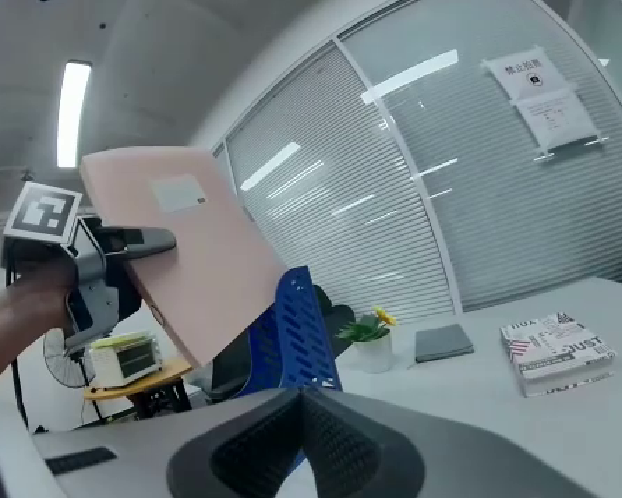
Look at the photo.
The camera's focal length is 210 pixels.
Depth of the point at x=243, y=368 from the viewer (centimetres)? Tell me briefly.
The depth is 108.5 cm.
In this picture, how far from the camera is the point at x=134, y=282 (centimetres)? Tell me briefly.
It's about 20.4 cm away.
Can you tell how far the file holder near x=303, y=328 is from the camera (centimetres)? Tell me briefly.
I'd say 34.5 cm.
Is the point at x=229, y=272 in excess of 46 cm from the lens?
No.
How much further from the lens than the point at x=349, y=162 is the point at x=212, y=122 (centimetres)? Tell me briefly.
73.0 cm, approximately.
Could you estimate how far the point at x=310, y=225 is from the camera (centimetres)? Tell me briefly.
The camera is 116.8 cm from the point at x=310, y=225.
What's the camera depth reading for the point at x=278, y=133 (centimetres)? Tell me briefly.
Somewhere near 131.1 cm.
